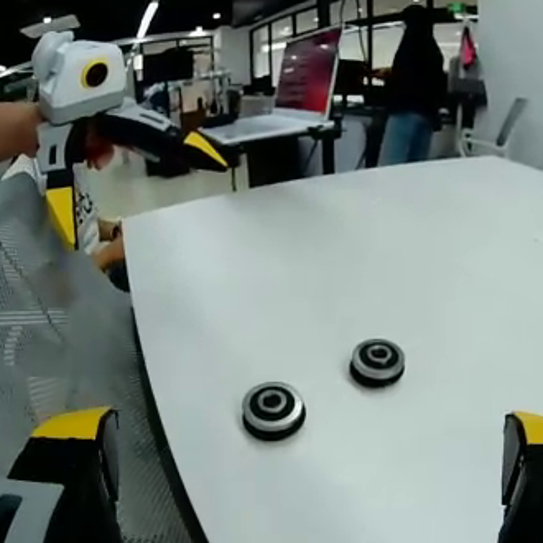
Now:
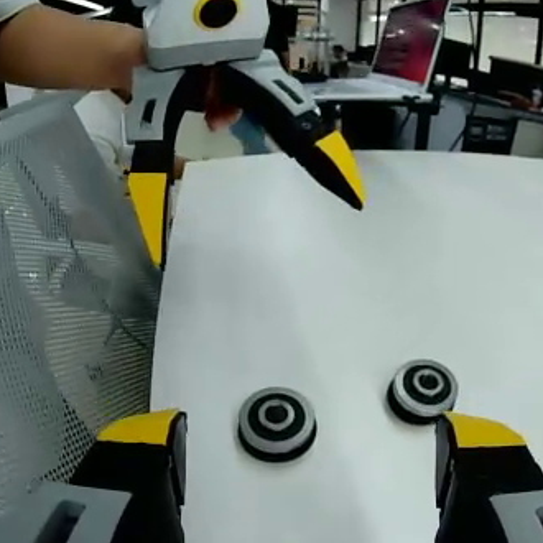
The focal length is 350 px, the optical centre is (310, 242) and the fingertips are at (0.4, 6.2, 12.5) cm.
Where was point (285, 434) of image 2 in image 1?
[282, 415]
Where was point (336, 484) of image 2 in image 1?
[330, 444]
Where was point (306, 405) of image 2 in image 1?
[294, 391]
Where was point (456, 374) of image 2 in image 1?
[400, 344]
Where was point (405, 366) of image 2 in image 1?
[359, 346]
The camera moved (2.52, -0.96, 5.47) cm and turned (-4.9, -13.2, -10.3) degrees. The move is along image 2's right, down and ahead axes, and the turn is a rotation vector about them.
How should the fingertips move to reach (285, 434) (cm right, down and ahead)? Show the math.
Same point in image 1: (282, 415)
Lens distortion: too large to triangulate
Depth by eye ≈ 16.6 cm
Right of the camera ≈ -1.3 cm
Down from the camera ≈ 10.2 cm
From the fingertips = (right, down, depth) − fingertips = (-1.3, 10.2, 16.6) − (0.4, 6.2, 12.5) = (-1.7, 4.0, 4.1) cm
Between the fingers? no
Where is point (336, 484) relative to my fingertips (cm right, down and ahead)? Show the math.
Same point in image 1: (330, 444)
Lens distortion: too large to triangulate
Depth by eye ≈ 15.7 cm
Right of the camera ≈ 1.4 cm
Down from the camera ≈ 13.2 cm
From the fingertips = (right, down, depth) − fingertips = (1.4, 13.2, 15.7) − (0.4, 6.2, 12.5) = (1.0, 7.0, 3.2) cm
Between the fingers? no
